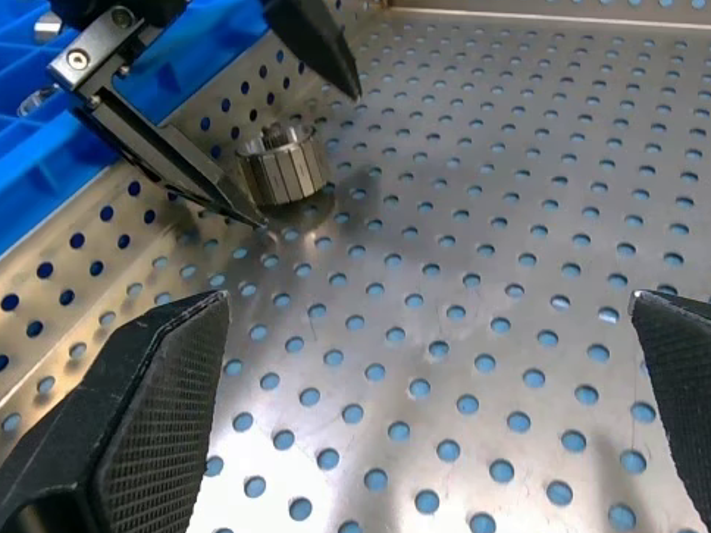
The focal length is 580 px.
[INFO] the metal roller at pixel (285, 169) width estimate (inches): 1.3
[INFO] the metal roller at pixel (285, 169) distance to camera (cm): 22.6
